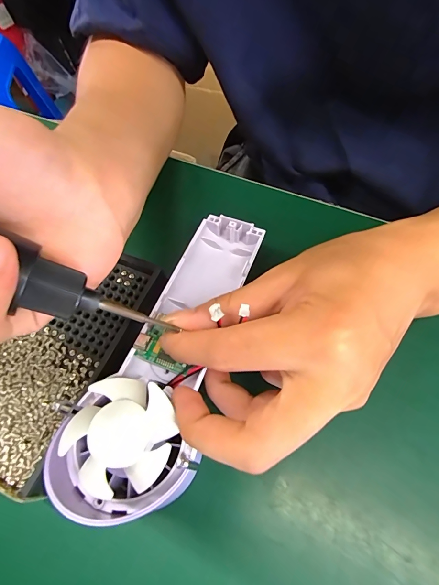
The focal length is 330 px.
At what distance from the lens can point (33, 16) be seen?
3.595ft

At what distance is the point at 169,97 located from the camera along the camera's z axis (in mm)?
267

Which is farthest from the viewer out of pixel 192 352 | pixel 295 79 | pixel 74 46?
pixel 74 46

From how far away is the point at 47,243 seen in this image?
0.14 meters

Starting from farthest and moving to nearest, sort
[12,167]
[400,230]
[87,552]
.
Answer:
1. [87,552]
2. [400,230]
3. [12,167]

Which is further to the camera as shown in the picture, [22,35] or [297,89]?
[22,35]

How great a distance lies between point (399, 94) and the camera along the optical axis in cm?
25.0

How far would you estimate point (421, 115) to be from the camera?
24.9 centimetres

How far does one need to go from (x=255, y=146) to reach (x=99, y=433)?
0.35 metres

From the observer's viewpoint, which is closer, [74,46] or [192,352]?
[192,352]

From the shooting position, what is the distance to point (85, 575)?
1.569 ft

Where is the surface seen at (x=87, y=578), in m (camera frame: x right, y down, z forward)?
(-0.190, 0.412, 0.477)

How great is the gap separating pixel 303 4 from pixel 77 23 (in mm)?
172

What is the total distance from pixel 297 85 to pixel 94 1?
0.17 m

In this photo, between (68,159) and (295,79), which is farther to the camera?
(295,79)

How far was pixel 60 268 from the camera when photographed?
131mm

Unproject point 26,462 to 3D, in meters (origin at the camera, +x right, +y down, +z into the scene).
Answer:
(-0.097, 0.086, 0.166)

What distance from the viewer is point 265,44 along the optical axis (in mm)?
244

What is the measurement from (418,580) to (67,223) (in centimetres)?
22.3

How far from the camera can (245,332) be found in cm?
13.7

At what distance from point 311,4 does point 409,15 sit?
6.5cm

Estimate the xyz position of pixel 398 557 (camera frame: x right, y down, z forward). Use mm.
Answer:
(83, 123, 153)

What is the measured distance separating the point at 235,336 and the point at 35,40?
1626mm
